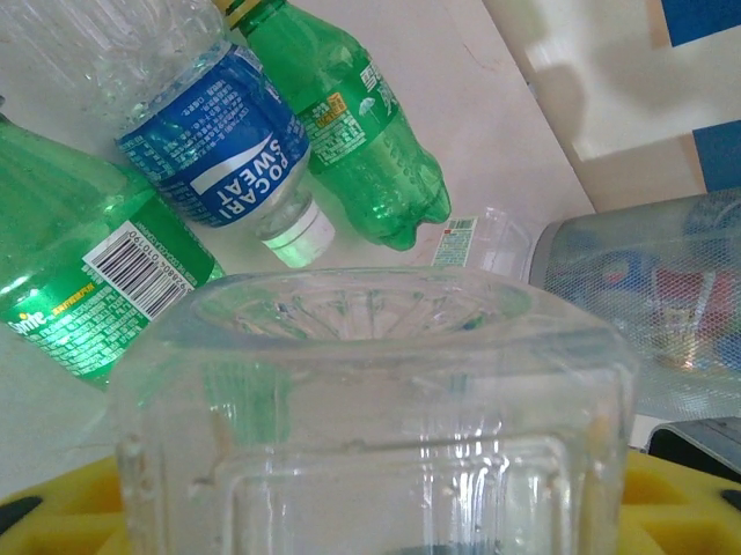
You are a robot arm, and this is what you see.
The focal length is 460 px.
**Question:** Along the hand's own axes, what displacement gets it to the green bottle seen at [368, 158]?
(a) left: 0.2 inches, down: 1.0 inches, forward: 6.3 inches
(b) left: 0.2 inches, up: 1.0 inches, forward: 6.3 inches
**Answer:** (b) left: 0.2 inches, up: 1.0 inches, forward: 6.3 inches

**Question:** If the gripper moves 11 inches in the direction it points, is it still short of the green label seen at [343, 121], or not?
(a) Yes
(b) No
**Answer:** (b) No

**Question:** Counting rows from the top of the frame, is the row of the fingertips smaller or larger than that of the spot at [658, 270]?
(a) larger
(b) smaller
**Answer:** (a) larger

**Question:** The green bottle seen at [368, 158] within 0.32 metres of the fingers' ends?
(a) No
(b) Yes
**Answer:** (b) Yes

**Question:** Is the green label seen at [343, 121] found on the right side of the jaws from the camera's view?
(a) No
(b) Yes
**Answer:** (a) No

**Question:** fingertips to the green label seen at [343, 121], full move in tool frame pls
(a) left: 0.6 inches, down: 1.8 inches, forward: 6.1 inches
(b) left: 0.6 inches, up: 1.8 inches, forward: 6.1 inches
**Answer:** (b) left: 0.6 inches, up: 1.8 inches, forward: 6.1 inches

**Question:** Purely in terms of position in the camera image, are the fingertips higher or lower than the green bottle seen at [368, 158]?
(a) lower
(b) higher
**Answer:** (a) lower

